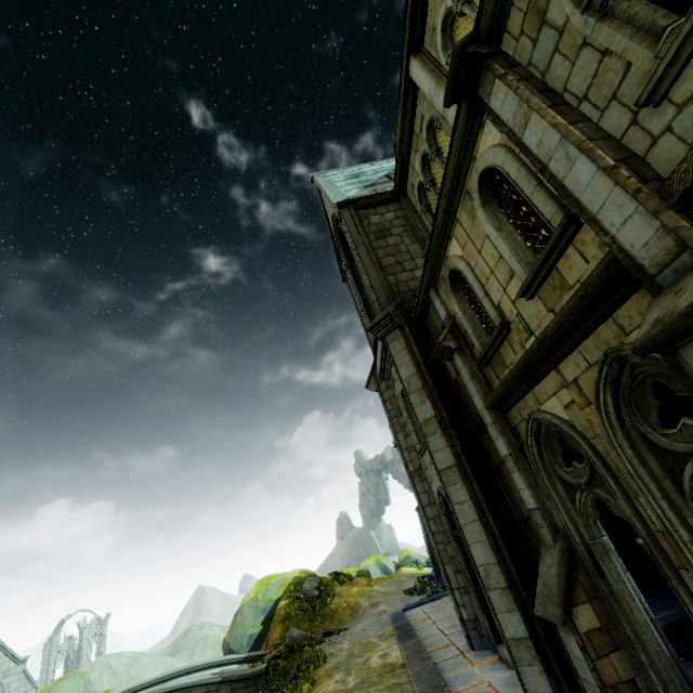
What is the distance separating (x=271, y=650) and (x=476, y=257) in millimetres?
22015

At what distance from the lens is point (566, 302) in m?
4.30

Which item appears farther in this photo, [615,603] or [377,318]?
[377,318]

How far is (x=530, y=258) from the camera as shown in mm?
5238

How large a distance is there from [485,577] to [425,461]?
4.01 m

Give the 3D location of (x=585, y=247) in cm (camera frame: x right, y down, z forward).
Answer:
(286, -119, 414)

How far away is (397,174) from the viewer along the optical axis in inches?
491

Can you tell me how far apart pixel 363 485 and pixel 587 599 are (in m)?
79.0

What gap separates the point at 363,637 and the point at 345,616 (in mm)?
4848

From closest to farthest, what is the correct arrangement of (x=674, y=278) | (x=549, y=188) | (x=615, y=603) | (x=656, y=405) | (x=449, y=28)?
1. (x=674, y=278)
2. (x=656, y=405)
3. (x=549, y=188)
4. (x=615, y=603)
5. (x=449, y=28)

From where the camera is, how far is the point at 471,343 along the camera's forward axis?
25.3 feet

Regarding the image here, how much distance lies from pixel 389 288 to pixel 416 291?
86 centimetres

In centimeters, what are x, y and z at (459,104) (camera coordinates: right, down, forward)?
(162, -347, 497)

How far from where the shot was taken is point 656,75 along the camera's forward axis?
9.40ft

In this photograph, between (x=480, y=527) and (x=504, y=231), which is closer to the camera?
(x=504, y=231)

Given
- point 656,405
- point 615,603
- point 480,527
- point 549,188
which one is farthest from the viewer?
point 480,527

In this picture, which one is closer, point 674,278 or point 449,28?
point 674,278

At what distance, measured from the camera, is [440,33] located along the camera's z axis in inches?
322

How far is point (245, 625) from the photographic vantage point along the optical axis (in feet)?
70.1

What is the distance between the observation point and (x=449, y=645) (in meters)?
10.4

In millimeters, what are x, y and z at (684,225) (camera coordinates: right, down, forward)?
(2724, -972, 2789)

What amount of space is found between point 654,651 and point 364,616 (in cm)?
1757

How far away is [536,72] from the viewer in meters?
4.12
